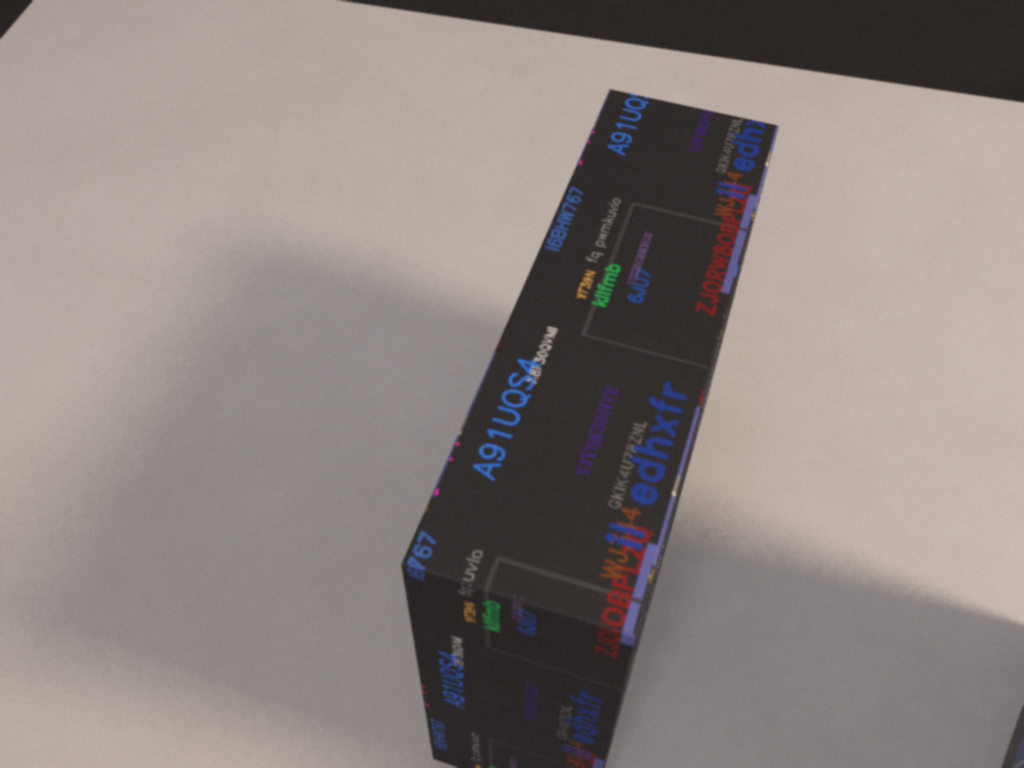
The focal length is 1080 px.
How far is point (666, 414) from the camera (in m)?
0.295
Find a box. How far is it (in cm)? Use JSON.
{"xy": [582, 442], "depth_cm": 28.9}
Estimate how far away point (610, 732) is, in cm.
31.2
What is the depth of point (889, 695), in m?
0.407
